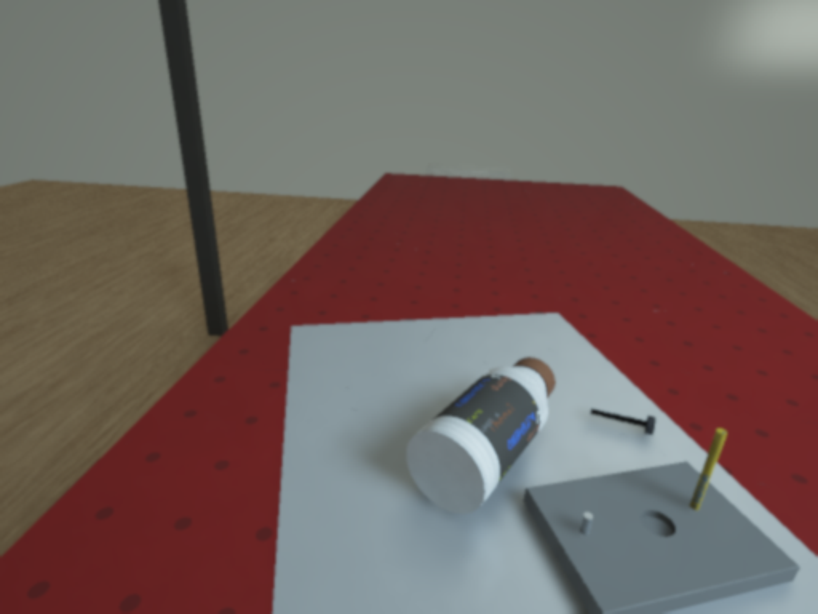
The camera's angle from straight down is 66°.
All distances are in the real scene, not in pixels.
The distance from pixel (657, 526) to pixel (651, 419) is 8.4 cm.
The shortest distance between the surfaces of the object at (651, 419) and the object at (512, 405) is 2.8 cm.
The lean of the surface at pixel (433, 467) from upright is 0°.
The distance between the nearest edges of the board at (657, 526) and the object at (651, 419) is 3.0 cm.
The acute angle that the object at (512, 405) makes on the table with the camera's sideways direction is 54°.
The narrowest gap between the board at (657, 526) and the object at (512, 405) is 1.2 cm.
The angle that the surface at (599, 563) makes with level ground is 0°.
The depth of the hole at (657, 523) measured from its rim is 0.4 cm.
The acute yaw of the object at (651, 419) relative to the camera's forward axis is 70°.
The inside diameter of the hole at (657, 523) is 1.6 cm.
